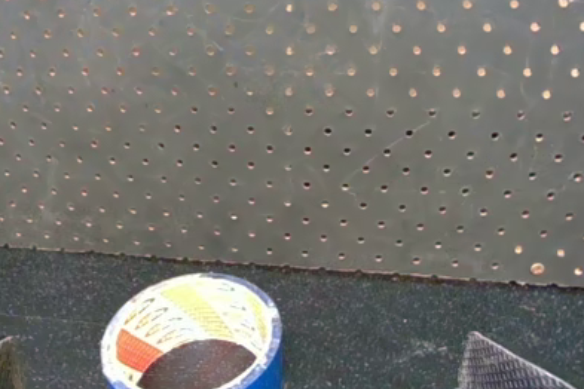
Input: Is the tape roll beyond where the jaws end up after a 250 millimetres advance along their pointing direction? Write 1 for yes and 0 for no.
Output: 0
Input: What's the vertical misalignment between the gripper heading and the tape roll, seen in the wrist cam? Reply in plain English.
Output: Move 154 millimetres down.
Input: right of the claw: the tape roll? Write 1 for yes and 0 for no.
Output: 0
